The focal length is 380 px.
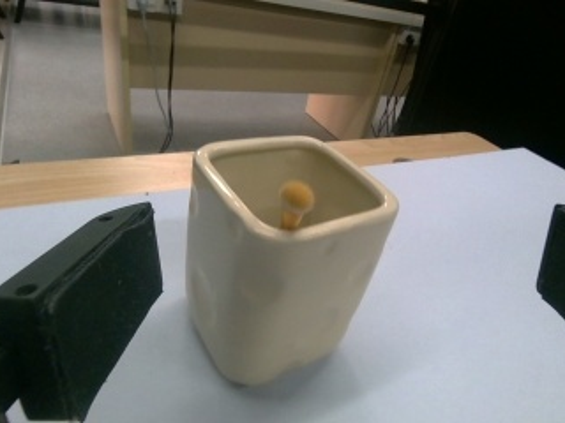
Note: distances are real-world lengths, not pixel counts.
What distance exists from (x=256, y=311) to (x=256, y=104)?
234.0 cm

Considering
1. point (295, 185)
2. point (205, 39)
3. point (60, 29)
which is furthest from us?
point (60, 29)

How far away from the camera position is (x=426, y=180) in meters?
0.452

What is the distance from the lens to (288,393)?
212mm

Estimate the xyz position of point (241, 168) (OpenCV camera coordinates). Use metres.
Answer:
(-0.022, -0.023, 0.206)

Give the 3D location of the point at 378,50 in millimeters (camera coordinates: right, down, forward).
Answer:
(451, -755, 1759)

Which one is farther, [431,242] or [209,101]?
[209,101]

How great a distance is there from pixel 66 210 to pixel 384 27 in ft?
5.700

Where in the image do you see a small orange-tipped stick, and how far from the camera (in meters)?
[293, 203], 0.124 meters

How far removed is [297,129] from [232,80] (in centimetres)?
70.5

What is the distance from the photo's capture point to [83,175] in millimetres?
381

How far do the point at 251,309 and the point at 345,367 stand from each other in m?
0.098

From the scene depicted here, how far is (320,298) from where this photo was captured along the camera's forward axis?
0.576 feet

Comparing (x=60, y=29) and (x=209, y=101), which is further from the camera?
(x=60, y=29)

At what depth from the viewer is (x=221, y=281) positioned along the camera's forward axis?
0.174m

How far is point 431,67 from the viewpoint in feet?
4.644

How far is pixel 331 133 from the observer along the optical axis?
2230mm

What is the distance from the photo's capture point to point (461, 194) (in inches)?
17.18
